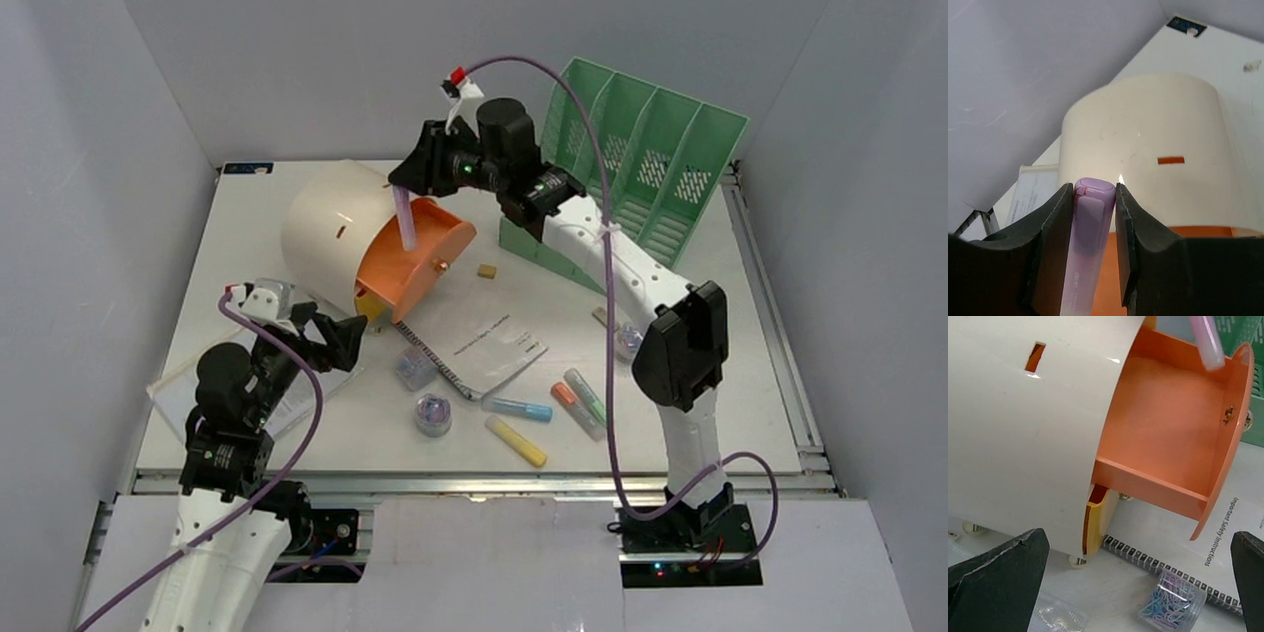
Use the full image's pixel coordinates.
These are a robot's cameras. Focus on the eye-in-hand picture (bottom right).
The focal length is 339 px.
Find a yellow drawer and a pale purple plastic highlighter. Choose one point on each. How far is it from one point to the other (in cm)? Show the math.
Yellow drawer: pixel (1092, 523), depth ≈ 25.6 cm
Pale purple plastic highlighter: pixel (1201, 329), depth ≈ 21.8 cm
Offset in the image plane ≈ 15.0 cm
Depth offset = 25.6 - 21.8 = 3.8 cm
Straight-line distance = sqrt(offset in the image plane^2 + depth offset^2) = sqrt(15.0^2 + 3.8^2) = 15.5 cm
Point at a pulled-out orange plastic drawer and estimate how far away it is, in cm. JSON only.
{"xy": [1166, 420], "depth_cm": 29.8}
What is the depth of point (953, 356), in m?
0.21
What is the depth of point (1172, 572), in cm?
36.8
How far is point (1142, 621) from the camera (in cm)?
37.1
